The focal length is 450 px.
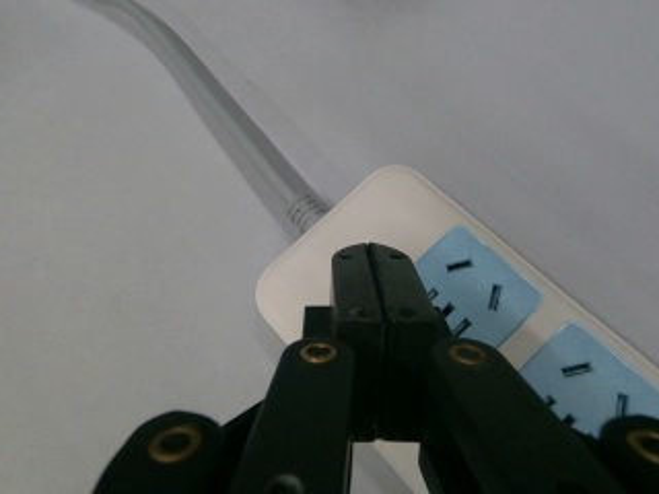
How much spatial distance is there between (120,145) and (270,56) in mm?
83

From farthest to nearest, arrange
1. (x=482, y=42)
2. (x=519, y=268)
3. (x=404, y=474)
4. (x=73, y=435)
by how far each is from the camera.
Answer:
1. (x=482, y=42)
2. (x=73, y=435)
3. (x=519, y=268)
4. (x=404, y=474)

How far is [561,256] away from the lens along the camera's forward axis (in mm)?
160

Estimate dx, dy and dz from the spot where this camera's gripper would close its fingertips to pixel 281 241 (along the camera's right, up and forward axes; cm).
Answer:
(-2.6, 0.9, 6.7)

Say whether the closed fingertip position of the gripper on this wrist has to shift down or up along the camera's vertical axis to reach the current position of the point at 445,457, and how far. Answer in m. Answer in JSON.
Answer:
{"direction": "down", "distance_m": 0.024}

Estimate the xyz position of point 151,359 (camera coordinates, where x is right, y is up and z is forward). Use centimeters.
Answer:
(-6.9, -4.4, 17.3)

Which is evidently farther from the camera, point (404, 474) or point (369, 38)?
point (369, 38)

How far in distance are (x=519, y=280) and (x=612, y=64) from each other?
0.113 metres

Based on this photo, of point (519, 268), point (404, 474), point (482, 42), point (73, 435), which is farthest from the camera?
point (482, 42)

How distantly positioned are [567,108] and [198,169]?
0.155m

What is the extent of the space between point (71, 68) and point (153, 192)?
98 millimetres

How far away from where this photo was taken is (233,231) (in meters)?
0.185

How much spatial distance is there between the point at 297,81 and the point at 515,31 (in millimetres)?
97

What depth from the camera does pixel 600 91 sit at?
0.178m

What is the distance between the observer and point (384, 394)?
0.074 m

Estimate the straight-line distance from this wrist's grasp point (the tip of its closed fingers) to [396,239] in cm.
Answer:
3.4

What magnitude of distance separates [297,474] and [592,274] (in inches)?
5.69

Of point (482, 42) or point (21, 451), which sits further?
point (482, 42)

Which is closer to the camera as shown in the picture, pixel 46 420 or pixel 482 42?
pixel 46 420

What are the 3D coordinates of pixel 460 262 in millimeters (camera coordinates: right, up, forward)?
(39, -5, 136)

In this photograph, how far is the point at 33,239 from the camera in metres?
0.201

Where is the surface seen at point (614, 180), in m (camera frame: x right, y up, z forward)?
(0.105, 0.025, 0.165)

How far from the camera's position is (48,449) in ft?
0.551

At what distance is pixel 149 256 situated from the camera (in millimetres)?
188

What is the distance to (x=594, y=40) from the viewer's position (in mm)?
185

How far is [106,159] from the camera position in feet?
0.686

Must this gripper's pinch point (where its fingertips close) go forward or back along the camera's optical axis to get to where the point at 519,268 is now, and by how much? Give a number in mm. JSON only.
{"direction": "forward", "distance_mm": 21}
